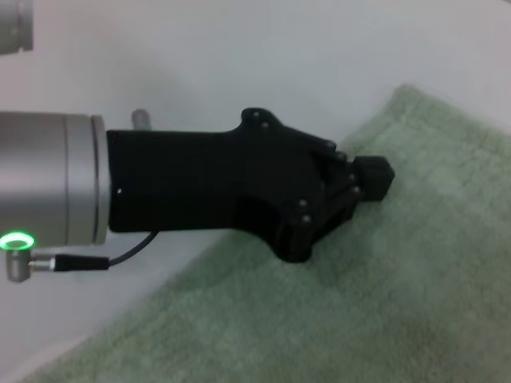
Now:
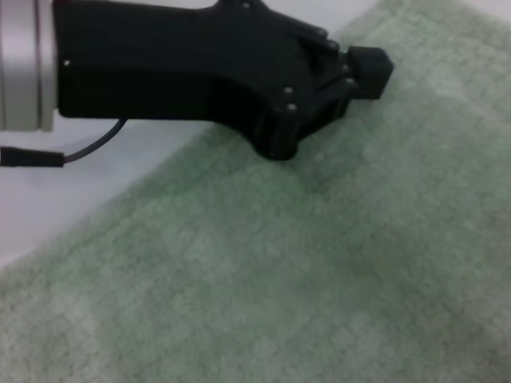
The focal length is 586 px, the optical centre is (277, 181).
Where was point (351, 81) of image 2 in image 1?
[357, 189]
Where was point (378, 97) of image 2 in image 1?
[385, 197]
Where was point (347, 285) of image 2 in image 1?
[362, 374]
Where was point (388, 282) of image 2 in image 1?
[399, 371]
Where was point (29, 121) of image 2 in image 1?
[86, 237]
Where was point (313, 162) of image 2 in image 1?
[329, 257]
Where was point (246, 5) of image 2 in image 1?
[265, 124]
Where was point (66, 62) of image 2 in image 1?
[119, 191]
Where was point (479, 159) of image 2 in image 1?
[478, 254]
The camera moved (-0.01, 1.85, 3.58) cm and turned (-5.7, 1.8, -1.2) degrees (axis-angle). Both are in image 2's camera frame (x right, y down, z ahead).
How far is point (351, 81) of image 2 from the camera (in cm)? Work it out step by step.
Same point in image 1: (357, 189)
Lens distortion: small
With the camera's turn undone = (357, 189) rotated by (5.7, -1.8, 1.2) degrees = (339, 132)
Disparity in y = 132 - 81 = 51 px
Pixels from centre = 132 - 181 = -49 px
Depth = (focal length × move down - pixels from centre × move ahead) / disparity = (586 × 1.85 - (-49) × 3.58) / 51 = (1084.1 - (-175.42)) / 51 = 1259.52 / 51 = 24.7 cm
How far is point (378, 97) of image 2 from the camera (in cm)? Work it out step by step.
Same point in image 1: (385, 197)
Lens distortion: small
With the camera's turn undone = (385, 197) rotated by (5.7, -1.8, 1.2) degrees = (367, 141)
Disparity in y = 141 - 97 = 44 px
Pixels from centre = 141 - 181 = -40 px
Depth = (focal length × move down - pixels from centre × move ahead) / disparity = (586 × 1.85 - (-40) × 3.58) / 44 = (1084.1 - (-143.2)) / 44 = 1227.3 / 44 = 27.9 cm
